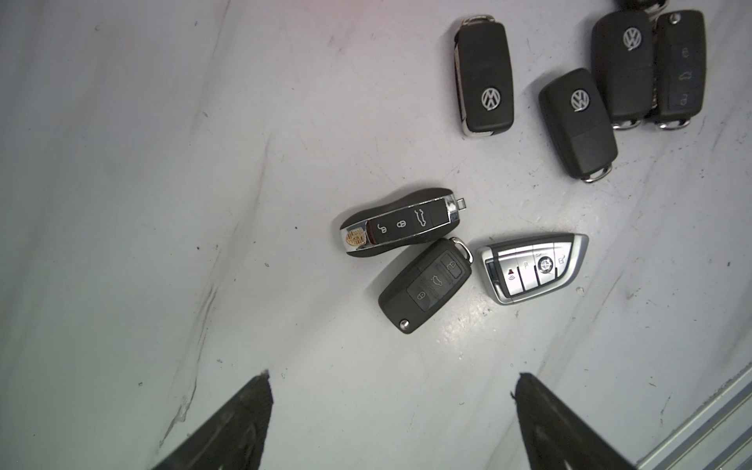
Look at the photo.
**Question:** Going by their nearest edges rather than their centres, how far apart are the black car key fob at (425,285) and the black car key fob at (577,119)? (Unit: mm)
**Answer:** 80 millimetres.

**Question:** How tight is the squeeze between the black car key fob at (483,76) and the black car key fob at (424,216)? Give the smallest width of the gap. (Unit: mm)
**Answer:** 35 millimetres.

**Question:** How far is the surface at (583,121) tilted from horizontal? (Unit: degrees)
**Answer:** 1°.

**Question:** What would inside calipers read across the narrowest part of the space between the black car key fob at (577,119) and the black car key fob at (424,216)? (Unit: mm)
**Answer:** 70 millimetres.

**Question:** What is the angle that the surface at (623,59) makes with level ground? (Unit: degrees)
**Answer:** 1°.

